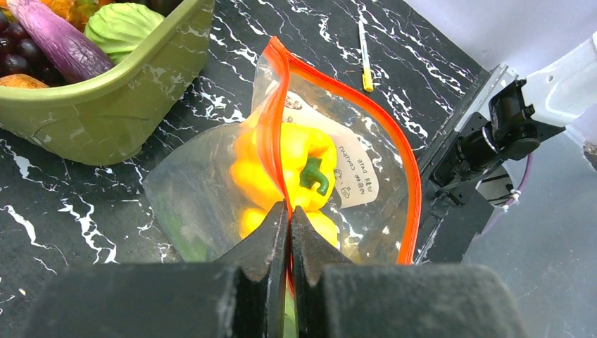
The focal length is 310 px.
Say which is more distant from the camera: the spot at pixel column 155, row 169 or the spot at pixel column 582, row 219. The spot at pixel column 582, row 219
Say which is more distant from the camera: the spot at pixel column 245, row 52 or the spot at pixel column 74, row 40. The spot at pixel column 245, row 52
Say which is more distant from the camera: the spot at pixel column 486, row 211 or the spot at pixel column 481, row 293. The spot at pixel column 486, row 211
